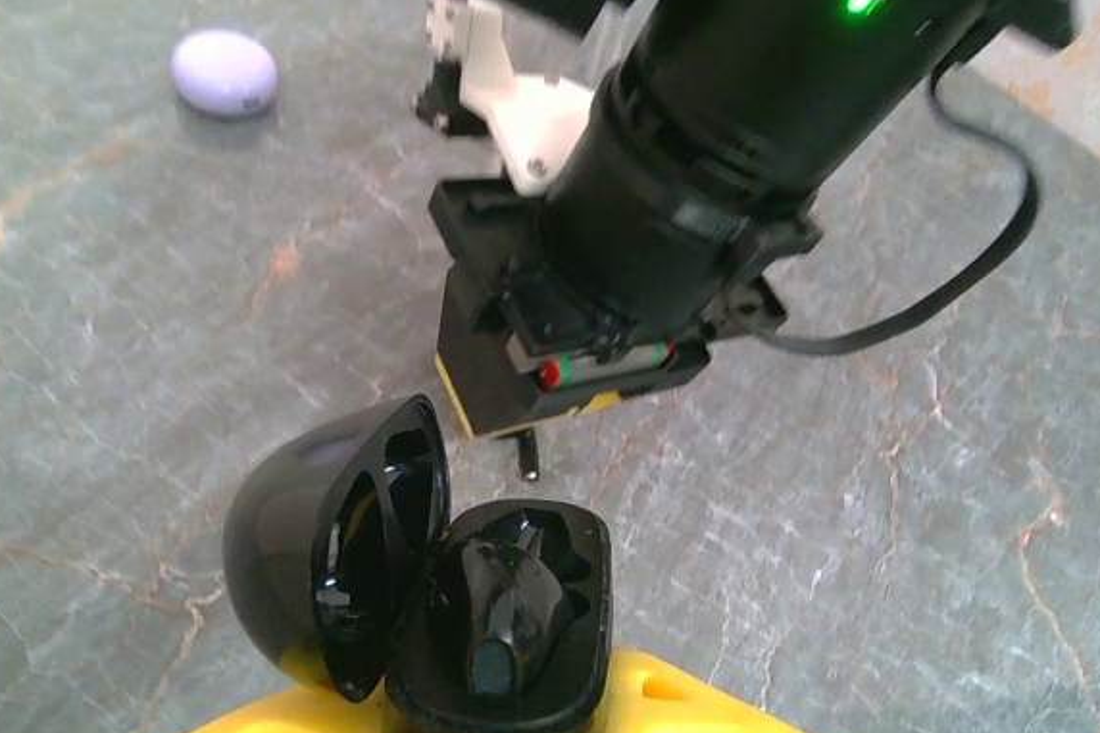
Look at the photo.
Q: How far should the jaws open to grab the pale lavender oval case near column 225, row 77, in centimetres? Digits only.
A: 4.8
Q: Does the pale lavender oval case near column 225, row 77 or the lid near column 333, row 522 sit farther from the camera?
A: pale lavender oval case
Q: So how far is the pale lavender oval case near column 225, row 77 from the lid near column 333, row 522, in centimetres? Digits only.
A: 34.9
